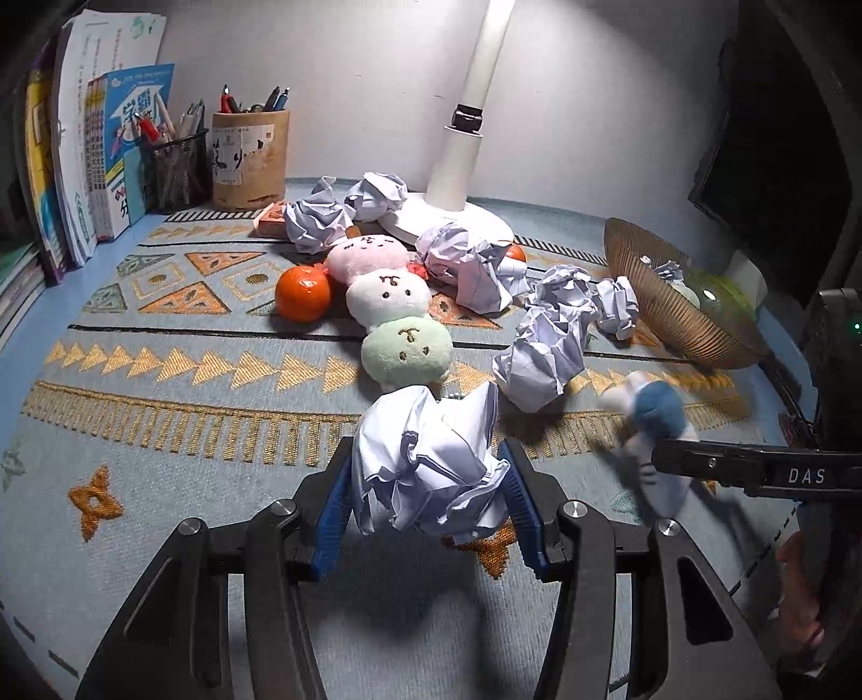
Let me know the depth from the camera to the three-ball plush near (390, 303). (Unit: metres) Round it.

about 0.18 m

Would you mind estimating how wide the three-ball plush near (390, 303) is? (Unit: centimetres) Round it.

about 5 cm

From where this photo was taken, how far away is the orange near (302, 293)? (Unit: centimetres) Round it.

about 19 cm

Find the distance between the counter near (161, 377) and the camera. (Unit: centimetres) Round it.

about 15 cm

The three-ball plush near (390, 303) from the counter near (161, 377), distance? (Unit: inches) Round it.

about 6 in

